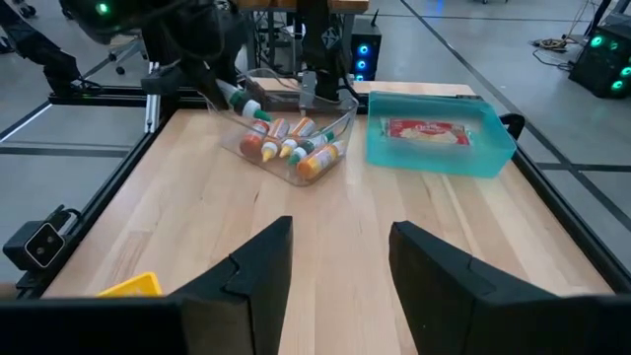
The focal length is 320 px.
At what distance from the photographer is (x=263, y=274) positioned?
0.066 metres

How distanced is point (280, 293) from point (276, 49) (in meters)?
3.316

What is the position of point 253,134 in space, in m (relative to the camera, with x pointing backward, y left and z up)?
(-0.567, 0.107, 0.073)

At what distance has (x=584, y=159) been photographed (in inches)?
83.38

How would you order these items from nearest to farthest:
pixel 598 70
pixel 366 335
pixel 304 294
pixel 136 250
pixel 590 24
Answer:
pixel 366 335
pixel 304 294
pixel 136 250
pixel 598 70
pixel 590 24

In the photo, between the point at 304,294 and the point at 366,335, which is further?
the point at 304,294

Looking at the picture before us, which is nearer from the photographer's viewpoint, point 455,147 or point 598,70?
point 455,147

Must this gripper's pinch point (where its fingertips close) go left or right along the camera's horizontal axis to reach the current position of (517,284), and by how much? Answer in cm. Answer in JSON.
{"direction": "right", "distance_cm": 2.9}

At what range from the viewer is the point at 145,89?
0.389 metres

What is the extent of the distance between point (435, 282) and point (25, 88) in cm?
357.3

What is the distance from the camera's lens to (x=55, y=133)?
2140 millimetres

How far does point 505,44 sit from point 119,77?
429.0 centimetres

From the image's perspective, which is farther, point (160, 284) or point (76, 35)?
point (76, 35)

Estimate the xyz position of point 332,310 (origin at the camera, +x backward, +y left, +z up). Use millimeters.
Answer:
(-379, -21, -159)

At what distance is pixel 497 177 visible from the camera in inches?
22.92

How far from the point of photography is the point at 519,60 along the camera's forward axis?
3.518 m

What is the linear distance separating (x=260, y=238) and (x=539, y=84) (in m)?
3.797

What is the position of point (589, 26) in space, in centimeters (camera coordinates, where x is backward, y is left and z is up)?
(-395.7, -341.9, 186.4)

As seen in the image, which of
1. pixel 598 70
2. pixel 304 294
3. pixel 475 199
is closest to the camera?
pixel 304 294

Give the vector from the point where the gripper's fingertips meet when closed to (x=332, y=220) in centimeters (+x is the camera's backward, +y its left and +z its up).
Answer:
(-38.2, -1.7, -4.9)

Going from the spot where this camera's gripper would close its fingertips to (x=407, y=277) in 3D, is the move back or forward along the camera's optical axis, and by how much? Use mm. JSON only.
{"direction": "back", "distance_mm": 20}

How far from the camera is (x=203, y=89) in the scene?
42.8 centimetres

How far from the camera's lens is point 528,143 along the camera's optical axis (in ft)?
7.382

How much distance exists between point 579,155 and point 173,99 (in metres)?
2.563

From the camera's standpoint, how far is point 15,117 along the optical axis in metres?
2.257

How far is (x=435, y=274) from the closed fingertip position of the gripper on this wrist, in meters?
0.040

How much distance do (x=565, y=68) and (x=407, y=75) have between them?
181.3 centimetres
